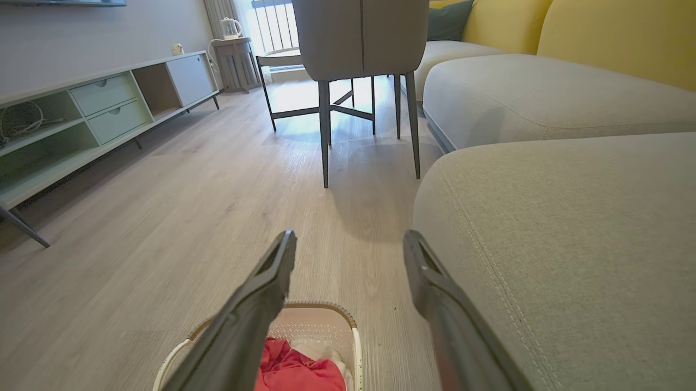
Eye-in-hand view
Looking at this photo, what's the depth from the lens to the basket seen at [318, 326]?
About 1.6 feet.
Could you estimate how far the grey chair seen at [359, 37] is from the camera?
About 2.8 feet.
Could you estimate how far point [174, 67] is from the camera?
About 6.6 feet.
